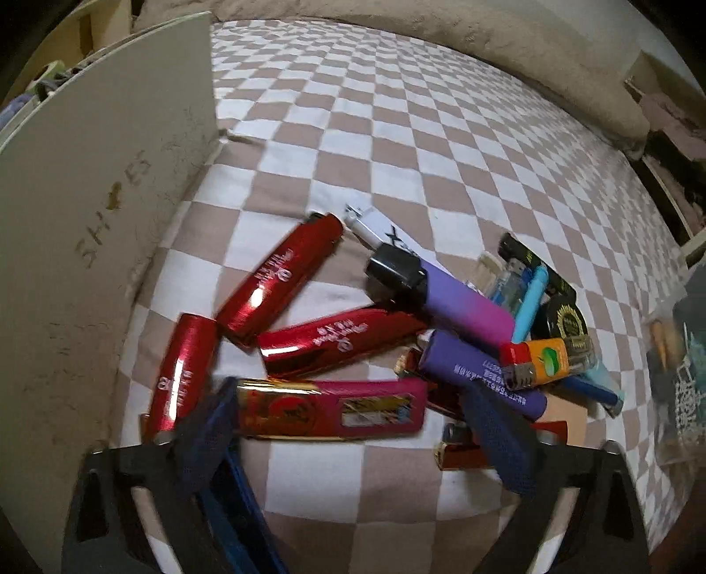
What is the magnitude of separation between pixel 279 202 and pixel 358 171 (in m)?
0.06

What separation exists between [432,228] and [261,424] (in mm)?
147

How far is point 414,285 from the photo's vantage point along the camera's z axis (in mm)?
122

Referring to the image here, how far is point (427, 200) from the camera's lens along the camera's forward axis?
0.582 ft

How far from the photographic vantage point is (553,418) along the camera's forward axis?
0.12 meters

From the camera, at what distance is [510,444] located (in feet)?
0.21

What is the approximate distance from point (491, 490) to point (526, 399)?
5.2cm

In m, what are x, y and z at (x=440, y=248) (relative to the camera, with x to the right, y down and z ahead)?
(0.052, -0.034, 0.161)

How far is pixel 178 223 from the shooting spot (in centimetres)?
13.6

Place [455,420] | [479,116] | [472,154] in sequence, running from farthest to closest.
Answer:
[479,116]
[472,154]
[455,420]

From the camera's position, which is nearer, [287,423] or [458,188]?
[287,423]

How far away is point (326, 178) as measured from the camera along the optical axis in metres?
0.17

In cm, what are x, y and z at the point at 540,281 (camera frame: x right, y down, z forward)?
(12.3, -1.5, 15.0)

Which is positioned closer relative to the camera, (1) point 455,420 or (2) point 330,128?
(1) point 455,420

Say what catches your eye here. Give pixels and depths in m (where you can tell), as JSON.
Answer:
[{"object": "orange lighter", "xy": [547, 362], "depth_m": 0.111}, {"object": "pink-red lighter", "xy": [331, 409], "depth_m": 0.099}, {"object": "box wall", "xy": [88, 221]}]

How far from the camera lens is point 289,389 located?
9.8 cm

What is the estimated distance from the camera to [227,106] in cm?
19.3

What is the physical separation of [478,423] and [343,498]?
0.07 m
